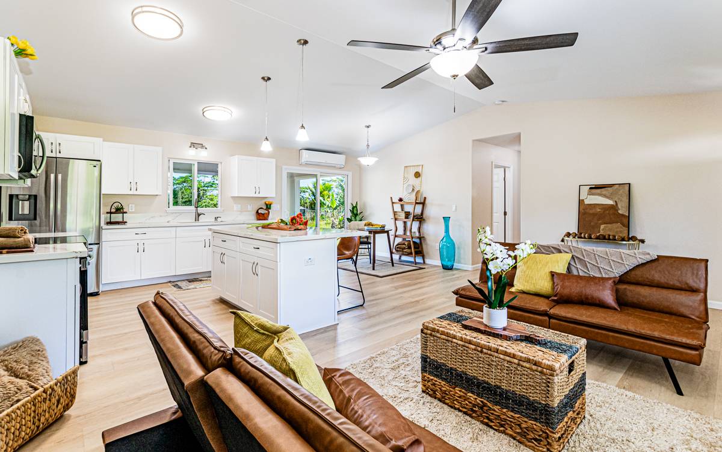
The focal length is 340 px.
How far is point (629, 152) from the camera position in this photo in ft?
15.1

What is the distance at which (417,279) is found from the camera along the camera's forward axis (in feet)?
18.1

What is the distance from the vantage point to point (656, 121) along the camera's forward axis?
4379mm

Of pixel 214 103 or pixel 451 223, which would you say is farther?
pixel 451 223

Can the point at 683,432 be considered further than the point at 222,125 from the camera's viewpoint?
No

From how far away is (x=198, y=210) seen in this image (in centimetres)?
584

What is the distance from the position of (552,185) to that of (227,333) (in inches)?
197

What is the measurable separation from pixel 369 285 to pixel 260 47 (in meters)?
3.36

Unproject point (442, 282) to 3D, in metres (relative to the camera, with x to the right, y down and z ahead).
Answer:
(1.27, 0.88, 5.27)

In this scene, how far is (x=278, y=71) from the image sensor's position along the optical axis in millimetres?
4133

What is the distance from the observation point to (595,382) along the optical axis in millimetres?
2268

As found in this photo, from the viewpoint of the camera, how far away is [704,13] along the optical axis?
2.51m

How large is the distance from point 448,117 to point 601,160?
267 cm

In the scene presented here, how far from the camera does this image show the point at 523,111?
5562 millimetres

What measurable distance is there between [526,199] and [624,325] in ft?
11.7

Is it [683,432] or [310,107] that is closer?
[683,432]

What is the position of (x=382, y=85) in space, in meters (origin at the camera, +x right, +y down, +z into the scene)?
(0.31, -2.01, 4.86)

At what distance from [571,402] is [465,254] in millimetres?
4874

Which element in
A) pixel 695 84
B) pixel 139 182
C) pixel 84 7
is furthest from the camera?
pixel 139 182

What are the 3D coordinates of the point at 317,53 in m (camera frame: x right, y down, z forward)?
(-0.50, -1.96, 3.86)

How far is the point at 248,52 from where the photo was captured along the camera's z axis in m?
3.68

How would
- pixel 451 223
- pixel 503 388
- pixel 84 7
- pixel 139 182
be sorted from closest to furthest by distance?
pixel 503 388 → pixel 84 7 → pixel 139 182 → pixel 451 223

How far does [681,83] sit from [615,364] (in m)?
3.44
